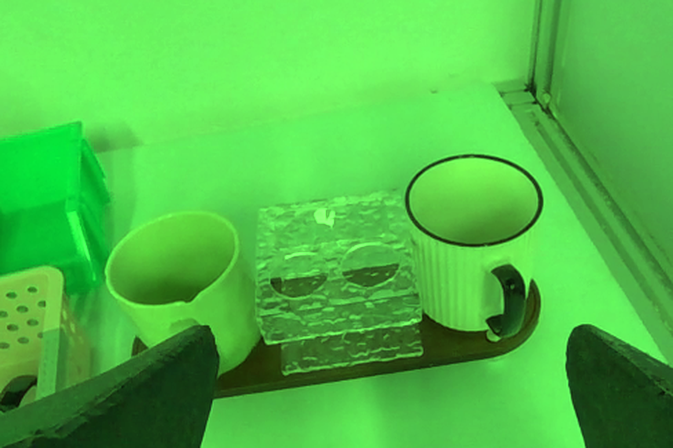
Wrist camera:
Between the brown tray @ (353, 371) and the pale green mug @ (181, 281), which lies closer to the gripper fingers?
the brown tray
